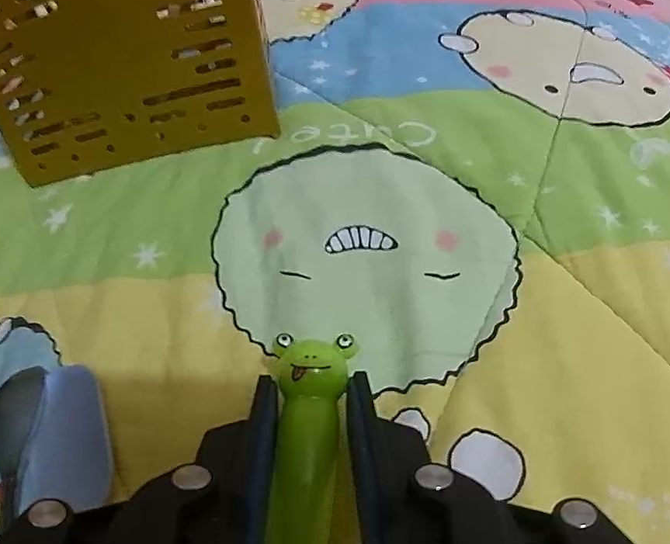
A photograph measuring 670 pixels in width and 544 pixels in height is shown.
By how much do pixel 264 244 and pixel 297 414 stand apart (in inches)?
3.12

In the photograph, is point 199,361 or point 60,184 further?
point 60,184

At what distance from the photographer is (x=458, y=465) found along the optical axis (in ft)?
0.398

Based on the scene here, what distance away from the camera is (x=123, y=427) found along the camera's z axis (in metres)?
0.137

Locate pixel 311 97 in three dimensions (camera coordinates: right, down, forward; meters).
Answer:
(-0.012, -0.096, 0.251)

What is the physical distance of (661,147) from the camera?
0.623 ft

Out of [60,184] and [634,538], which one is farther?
[60,184]

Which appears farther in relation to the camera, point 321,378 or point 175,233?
point 175,233

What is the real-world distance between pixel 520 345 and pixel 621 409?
39 millimetres

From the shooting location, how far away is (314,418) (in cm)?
11.6

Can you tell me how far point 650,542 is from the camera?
95 millimetres

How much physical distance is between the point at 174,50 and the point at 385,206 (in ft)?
0.394

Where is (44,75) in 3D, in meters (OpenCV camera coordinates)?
(-0.140, -0.095, 0.187)

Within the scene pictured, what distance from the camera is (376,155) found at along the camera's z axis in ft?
0.675

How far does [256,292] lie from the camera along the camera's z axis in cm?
16.5

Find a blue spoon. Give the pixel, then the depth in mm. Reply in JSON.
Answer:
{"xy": [71, 436], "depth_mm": 122}

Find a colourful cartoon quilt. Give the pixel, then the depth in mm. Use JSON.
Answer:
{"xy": [580, 234], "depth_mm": 166}

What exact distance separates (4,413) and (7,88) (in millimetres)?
160

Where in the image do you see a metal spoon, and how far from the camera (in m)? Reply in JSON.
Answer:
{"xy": [13, 428], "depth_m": 0.131}

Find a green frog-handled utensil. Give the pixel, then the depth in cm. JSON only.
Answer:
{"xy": [308, 452], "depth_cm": 11.1}

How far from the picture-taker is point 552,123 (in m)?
0.210
